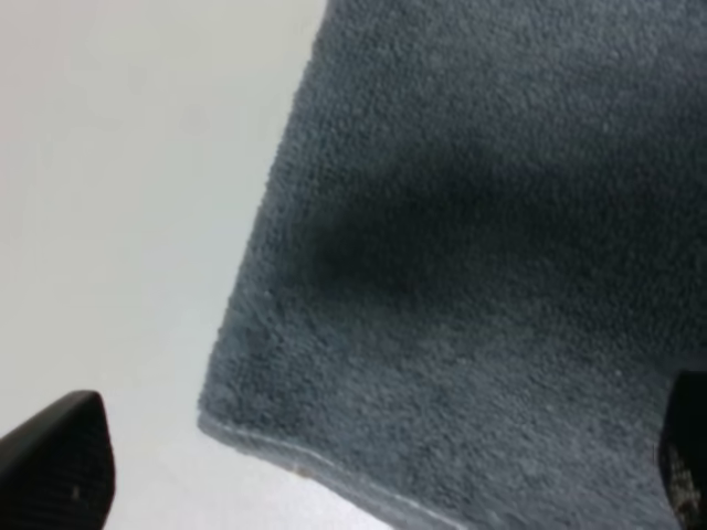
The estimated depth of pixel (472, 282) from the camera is 6 inches.
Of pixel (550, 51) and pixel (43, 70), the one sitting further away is pixel (43, 70).
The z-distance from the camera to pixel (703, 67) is 5 inches.
